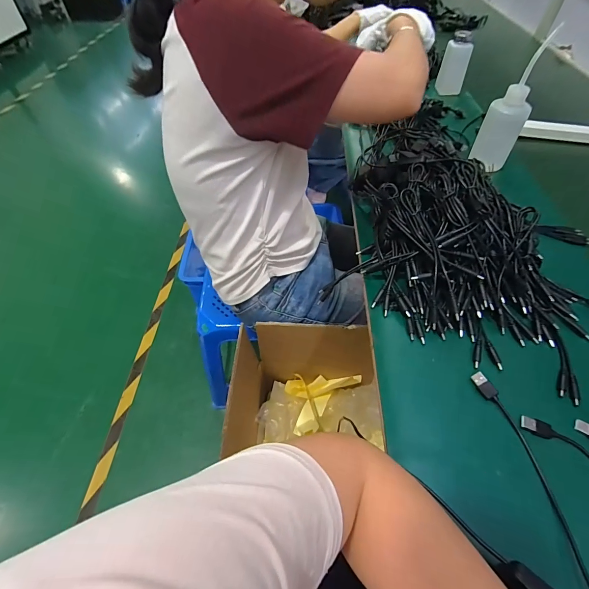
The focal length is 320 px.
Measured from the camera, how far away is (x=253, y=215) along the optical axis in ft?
1.81

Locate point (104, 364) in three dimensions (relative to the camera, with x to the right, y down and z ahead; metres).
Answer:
(-1.360, 0.497, 2.287)

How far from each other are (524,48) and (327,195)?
0.89 meters

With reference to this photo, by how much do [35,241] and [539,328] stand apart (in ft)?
7.53

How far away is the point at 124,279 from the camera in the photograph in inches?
89.55

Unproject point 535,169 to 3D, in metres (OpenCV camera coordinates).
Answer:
(0.770, -0.399, 1.009)

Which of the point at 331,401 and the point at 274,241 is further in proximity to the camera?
the point at 331,401

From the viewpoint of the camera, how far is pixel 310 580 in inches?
6.97

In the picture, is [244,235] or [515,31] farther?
[515,31]

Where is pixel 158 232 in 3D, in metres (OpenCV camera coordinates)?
(-1.065, -0.490, 2.504)

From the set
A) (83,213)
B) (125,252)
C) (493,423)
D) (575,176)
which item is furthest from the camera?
(125,252)

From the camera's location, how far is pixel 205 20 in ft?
1.31

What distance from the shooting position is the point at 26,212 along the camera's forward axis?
1.78 meters

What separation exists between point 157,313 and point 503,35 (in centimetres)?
174.4

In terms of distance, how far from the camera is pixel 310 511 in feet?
0.61

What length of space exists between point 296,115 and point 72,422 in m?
2.28

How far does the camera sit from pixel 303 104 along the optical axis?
1.385 feet

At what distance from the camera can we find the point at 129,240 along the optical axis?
90.67 inches

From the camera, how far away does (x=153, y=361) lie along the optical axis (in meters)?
1.13

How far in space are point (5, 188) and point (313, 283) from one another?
2001mm

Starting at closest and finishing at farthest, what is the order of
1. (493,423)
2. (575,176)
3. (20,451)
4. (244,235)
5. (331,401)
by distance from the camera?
(493,423) < (244,235) < (331,401) < (575,176) < (20,451)

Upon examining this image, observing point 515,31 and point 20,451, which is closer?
point 515,31

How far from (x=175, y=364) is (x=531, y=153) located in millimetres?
1357
